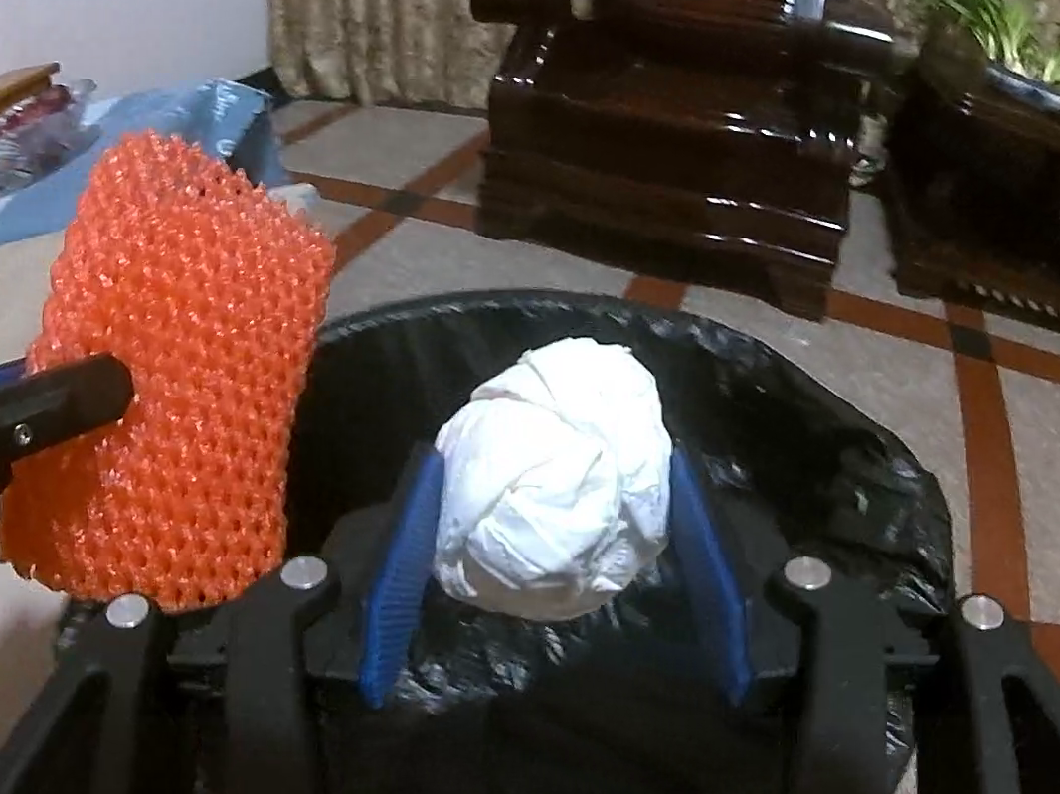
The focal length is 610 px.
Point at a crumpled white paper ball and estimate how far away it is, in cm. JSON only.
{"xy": [554, 485], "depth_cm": 9.6}
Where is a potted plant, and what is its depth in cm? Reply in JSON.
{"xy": [1041, 58], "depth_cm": 93.1}
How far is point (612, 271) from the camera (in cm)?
129.7
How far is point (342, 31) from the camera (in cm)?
213.1
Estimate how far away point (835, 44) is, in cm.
87.7
